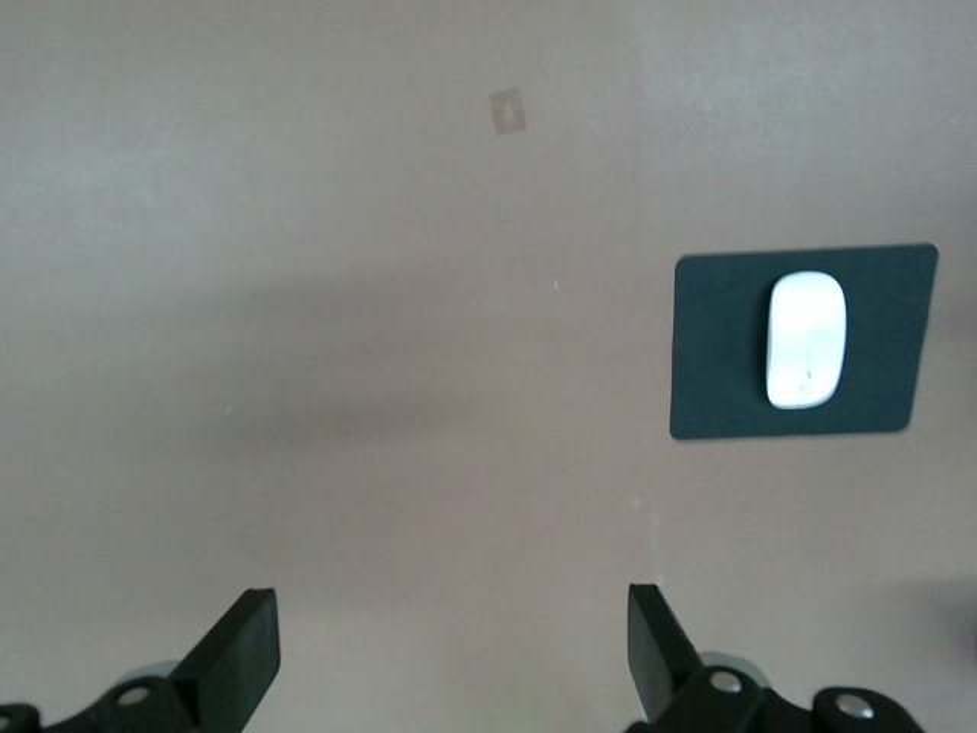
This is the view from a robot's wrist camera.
Wrist camera up/down from the gripper's centerline toward the white mouse at [809, 316]: up
hand lateral shift for the white mouse at [809, 316] (centimeters; count right as positive): 26.0
the white mouse at [809, 316] distance along gripper axis (centimeters): 30.9
